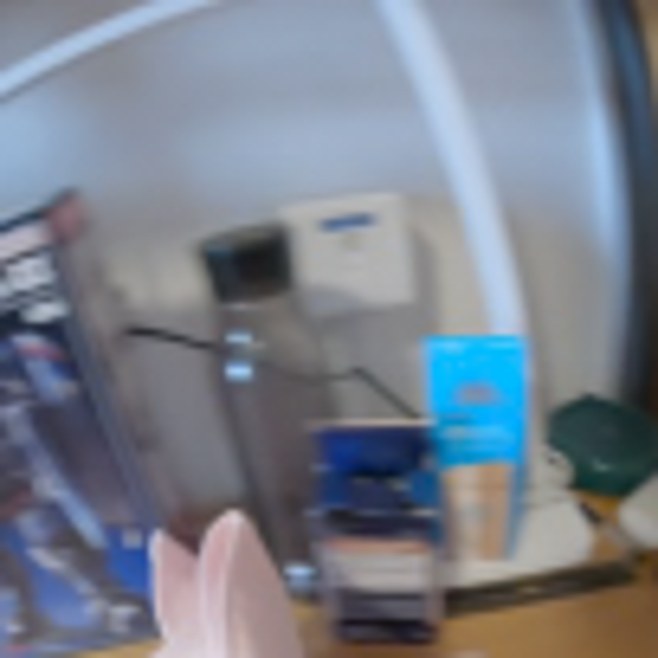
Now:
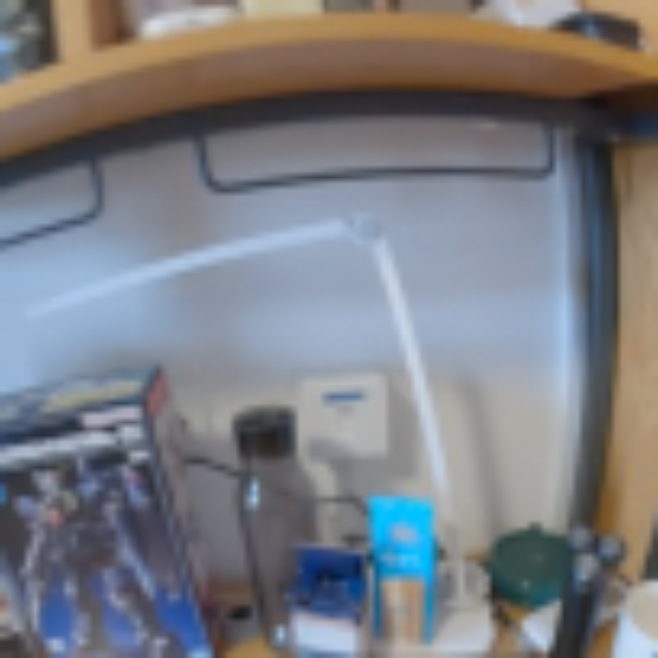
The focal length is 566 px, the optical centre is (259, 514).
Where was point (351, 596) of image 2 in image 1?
[416, 498]
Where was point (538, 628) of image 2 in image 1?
[645, 519]
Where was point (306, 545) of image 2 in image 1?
[335, 424]
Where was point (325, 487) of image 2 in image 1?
[325, 362]
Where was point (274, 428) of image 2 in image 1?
[263, 245]
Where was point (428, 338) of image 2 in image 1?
[442, 154]
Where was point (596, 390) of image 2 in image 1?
[649, 220]
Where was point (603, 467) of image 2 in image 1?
out of view
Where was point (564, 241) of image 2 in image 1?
[583, 54]
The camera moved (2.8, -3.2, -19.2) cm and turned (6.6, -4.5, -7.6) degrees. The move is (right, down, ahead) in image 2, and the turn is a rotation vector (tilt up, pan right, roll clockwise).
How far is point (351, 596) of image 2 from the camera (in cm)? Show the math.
Match in image 1: (416, 498)
Lens distortion: small
With the camera's turn undone = (416, 498) rotated by (-6.6, 4.5, 7.6) degrees = (462, 588)
Parallax in x = 462 - 351 = 111 px
Pixels from centre = 462 - 259 = 203 px
Depth = (focal length · move right - pixels from centre · move ahead) / parallax = (566 · 2.8 - 203 · (-19.2)) / 111 = (1584.8 - (-3897.6)) / 111 = 5482.4 / 111 = 49.4 cm
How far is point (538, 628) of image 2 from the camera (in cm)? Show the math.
Match in image 1: (645, 519)
Lens distortion: too large to triangulate
Depth by eye ≈ 52.9 cm
